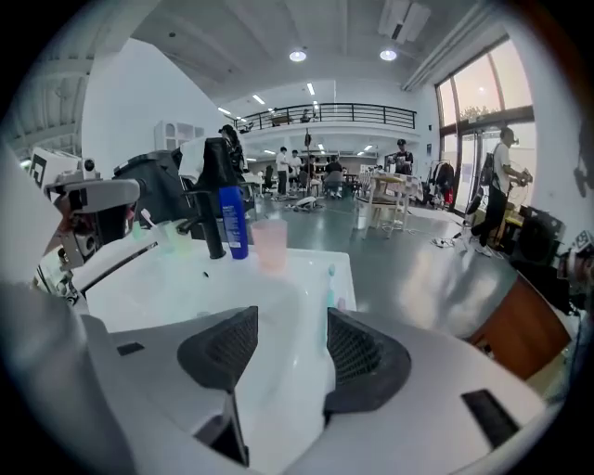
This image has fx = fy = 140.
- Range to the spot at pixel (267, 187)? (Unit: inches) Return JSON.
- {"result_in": 185.3}
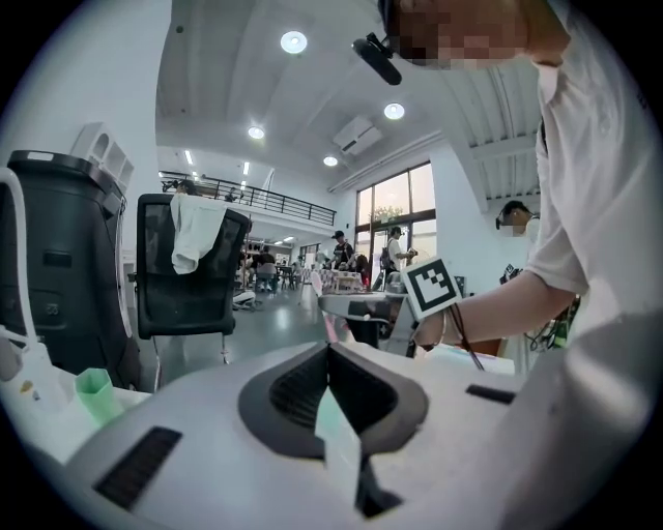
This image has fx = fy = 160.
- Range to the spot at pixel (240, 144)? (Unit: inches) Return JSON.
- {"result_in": 166.9}
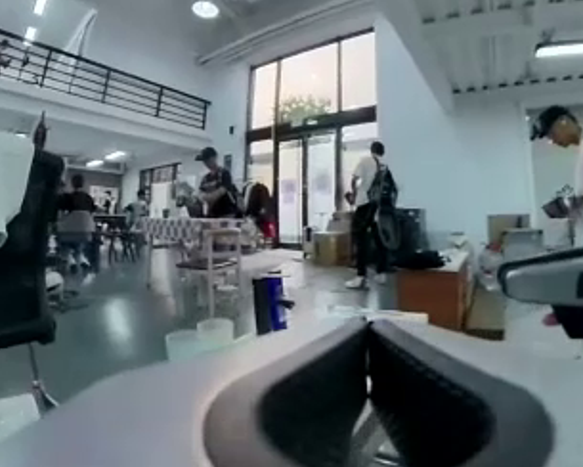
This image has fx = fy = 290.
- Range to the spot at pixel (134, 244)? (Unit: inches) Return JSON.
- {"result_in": 186.9}
